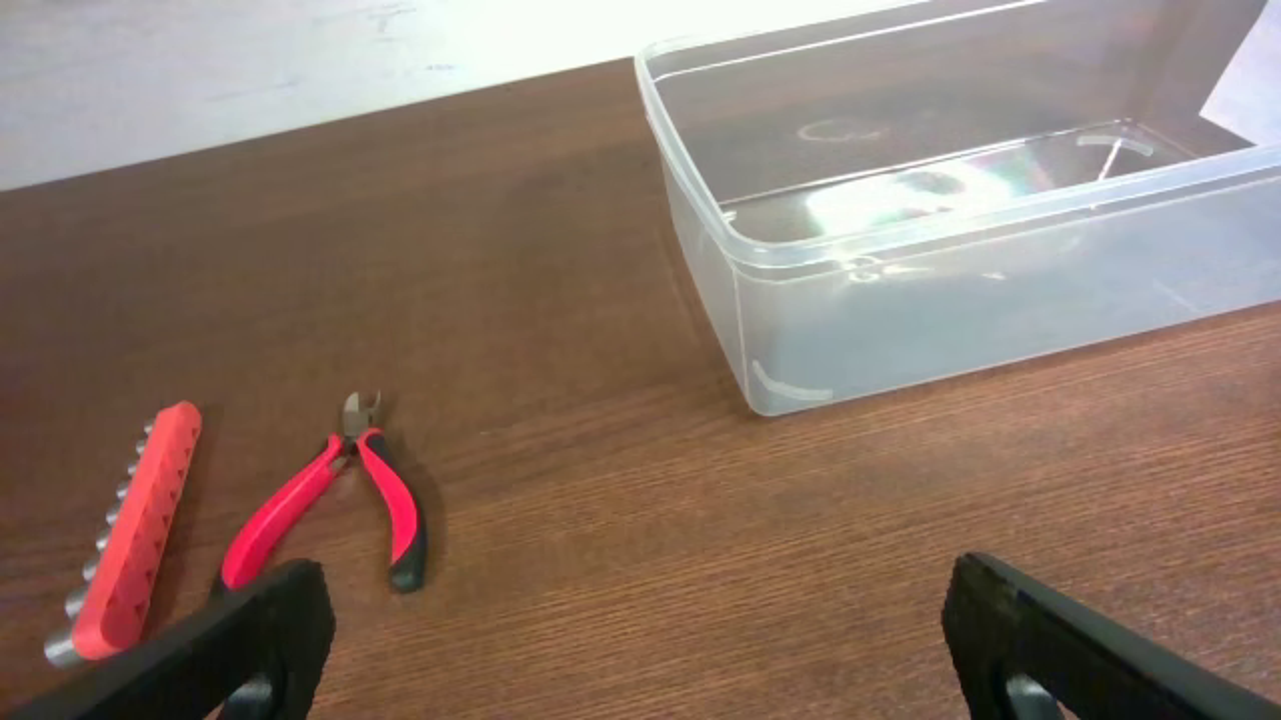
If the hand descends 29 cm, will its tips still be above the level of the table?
no

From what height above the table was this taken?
approx. 22.8 cm

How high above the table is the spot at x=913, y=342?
approx. 3.5 cm

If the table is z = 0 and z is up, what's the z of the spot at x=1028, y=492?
approx. 0.0 cm

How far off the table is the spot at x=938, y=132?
approx. 2.1 cm

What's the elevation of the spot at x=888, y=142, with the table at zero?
approx. 2.3 cm

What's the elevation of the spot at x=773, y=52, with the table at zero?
approx. 8.9 cm

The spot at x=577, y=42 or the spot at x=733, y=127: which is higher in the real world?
the spot at x=733, y=127

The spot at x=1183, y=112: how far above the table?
approx. 2.1 cm

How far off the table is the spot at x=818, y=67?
approx. 7.7 cm

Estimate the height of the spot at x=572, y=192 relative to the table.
approx. 0.0 cm

